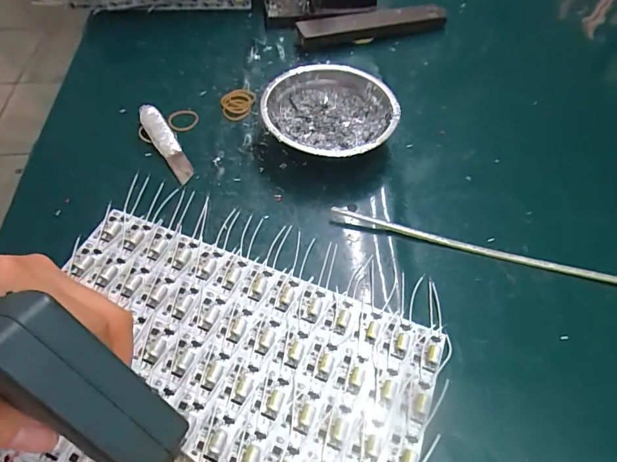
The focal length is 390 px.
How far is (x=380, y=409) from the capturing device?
261mm

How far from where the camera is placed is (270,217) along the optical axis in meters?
0.349

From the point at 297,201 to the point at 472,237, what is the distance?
15.5 centimetres

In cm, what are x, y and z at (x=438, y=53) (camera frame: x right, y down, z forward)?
(15.6, -21.3, 47.2)

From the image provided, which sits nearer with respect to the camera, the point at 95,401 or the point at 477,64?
the point at 95,401

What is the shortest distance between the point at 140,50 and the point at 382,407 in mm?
493

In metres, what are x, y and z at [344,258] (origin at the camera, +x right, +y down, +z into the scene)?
(0.029, 0.023, 0.323)

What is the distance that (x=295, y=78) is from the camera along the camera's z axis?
0.399 metres

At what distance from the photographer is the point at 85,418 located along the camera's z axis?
135 millimetres

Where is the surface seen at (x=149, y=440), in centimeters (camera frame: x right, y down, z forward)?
(-5.9, 7.8, 14.7)

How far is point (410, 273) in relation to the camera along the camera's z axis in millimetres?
316

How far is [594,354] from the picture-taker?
0.281m

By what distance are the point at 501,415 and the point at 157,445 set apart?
0.220 m

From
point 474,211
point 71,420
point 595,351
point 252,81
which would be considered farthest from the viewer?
point 252,81

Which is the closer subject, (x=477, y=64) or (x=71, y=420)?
(x=71, y=420)

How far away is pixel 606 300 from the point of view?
0.301m

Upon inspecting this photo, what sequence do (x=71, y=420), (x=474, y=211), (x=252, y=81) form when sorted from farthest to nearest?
(x=252, y=81)
(x=474, y=211)
(x=71, y=420)

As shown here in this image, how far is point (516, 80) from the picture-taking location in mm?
459

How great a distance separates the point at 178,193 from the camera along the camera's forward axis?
355mm

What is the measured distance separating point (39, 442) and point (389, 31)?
506mm

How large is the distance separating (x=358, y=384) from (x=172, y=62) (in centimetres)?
45.1

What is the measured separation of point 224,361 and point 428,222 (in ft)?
0.666

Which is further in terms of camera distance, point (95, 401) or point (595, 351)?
point (595, 351)
